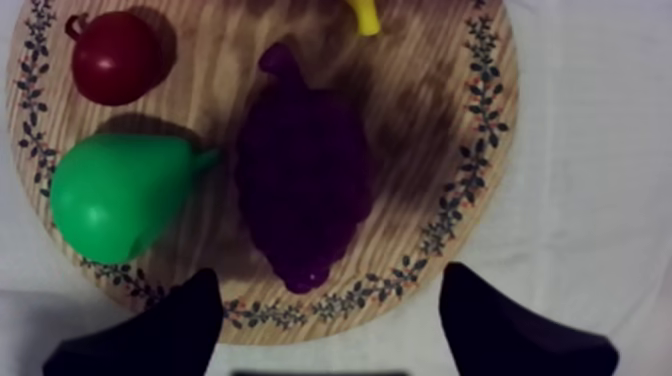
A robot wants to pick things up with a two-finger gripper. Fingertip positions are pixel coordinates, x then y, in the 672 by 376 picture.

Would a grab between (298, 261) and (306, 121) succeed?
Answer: No

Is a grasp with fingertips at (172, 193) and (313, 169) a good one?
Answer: No

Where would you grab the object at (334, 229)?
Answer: [[217, 183], [381, 173]]

